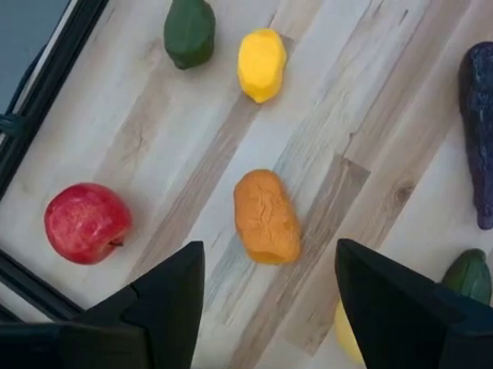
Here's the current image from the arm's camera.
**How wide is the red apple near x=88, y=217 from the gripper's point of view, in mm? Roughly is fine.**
78mm

